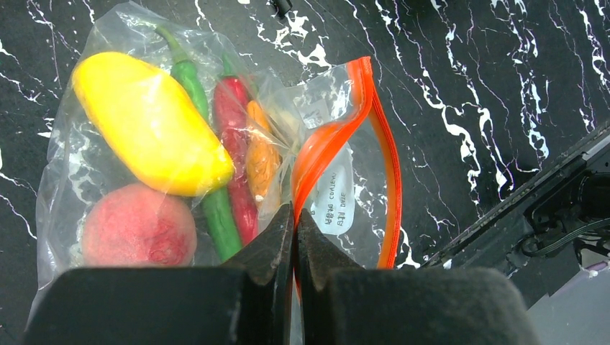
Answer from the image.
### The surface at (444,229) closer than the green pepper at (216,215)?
no

